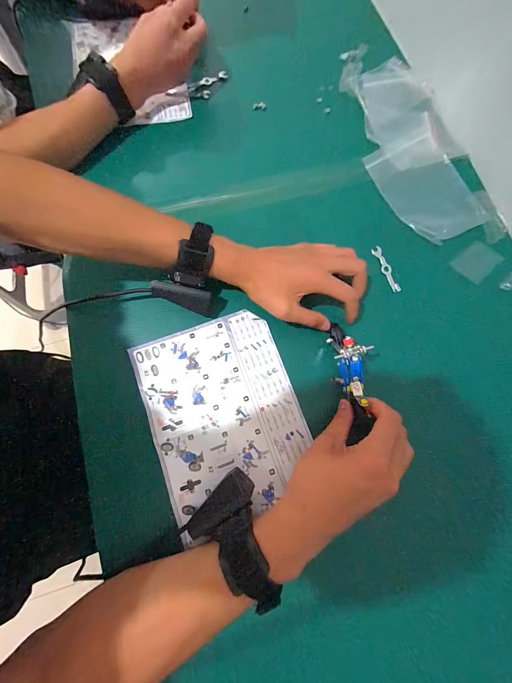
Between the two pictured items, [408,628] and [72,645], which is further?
[408,628]

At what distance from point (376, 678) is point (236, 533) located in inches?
15.96

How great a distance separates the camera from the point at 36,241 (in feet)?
0.847

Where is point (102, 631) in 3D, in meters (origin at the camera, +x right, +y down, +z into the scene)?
(-0.126, 0.239, 0.233)

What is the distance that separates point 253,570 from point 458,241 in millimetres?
455

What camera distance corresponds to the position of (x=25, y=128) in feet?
1.120

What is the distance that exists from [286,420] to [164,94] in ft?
1.665

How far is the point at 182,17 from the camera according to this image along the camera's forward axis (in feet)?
1.154

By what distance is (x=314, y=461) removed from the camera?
26.5 centimetres

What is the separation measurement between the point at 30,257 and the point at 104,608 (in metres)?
0.667

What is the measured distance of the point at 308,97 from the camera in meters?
0.432

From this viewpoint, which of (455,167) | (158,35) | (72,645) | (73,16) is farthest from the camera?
(73,16)

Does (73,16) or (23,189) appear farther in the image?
(73,16)

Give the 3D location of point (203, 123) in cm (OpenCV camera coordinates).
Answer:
(-8.1, -33.5, 42.1)

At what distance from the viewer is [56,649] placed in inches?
9.10

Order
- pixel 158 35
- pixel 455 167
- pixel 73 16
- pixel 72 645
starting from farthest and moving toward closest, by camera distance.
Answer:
pixel 73 16 → pixel 455 167 → pixel 158 35 → pixel 72 645

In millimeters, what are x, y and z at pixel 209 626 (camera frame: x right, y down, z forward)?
(-38, 234, 233)

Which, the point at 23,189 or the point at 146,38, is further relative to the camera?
the point at 146,38

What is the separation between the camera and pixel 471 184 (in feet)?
1.319

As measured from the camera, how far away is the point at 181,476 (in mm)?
310

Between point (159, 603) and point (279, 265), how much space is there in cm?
33.1

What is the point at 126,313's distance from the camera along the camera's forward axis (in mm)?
355

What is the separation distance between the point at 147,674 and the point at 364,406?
28.0 centimetres
